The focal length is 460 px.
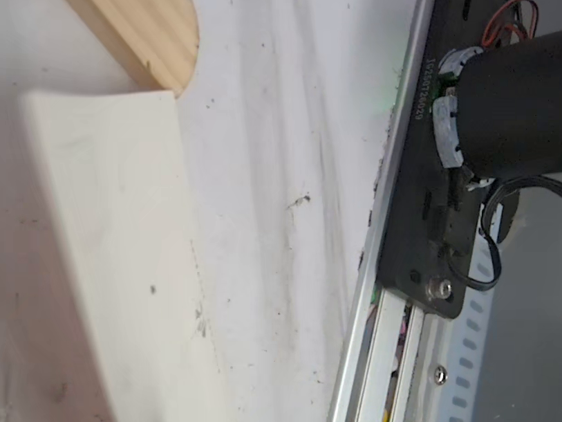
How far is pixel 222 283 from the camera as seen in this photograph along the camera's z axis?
0.171 metres

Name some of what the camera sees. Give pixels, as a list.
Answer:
- curved postcard [117, 235]

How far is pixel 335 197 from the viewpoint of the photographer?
0.220 m

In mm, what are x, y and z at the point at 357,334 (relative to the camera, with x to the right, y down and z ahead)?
(34, 56, 230)

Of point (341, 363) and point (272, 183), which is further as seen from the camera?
point (341, 363)

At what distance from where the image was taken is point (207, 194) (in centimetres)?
16.8

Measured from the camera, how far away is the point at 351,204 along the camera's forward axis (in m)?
0.228

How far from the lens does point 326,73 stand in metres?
0.217

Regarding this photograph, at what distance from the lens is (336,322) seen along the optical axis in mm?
219

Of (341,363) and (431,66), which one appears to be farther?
(431,66)

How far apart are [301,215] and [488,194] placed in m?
0.144

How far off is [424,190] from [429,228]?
1.9 cm

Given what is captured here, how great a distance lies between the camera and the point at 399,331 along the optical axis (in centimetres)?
25.8

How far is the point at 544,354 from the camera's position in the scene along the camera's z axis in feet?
1.279

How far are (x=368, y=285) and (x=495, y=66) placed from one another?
4.51 inches

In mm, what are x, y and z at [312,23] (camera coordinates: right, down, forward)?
(11, -74, 210)

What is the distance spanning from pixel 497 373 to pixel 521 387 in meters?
0.041

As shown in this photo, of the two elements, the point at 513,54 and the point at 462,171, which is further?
the point at 462,171
